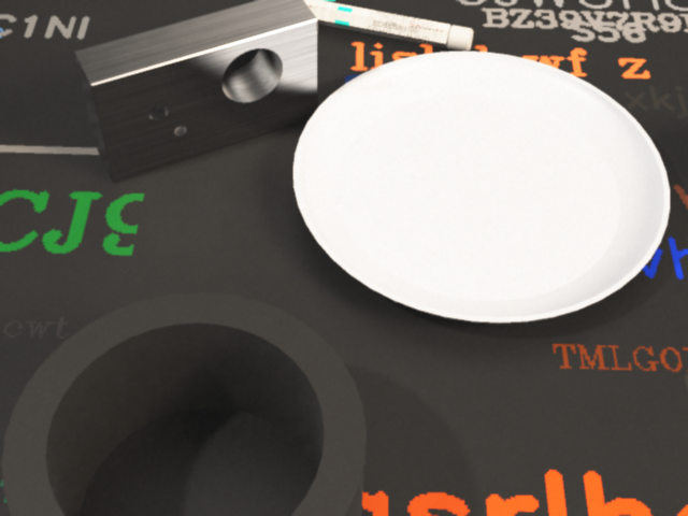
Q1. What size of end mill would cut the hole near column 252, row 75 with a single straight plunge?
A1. approximately 2.6 cm

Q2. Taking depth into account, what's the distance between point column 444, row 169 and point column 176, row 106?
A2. approximately 10.8 cm

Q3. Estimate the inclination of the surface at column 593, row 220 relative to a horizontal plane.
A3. approximately 0 degrees

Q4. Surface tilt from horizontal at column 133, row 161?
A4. approximately 90 degrees

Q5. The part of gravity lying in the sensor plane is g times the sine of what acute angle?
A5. approximately 40 degrees

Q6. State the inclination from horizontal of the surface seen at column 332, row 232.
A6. approximately 28 degrees

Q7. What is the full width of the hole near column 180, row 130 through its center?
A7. approximately 0.5 cm

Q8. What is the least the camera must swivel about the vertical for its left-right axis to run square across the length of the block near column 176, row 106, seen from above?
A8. approximately 63 degrees

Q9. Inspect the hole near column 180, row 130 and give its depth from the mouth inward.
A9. approximately 0.4 cm

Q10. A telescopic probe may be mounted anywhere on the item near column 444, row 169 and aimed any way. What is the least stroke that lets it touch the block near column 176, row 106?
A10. approximately 0.5 cm

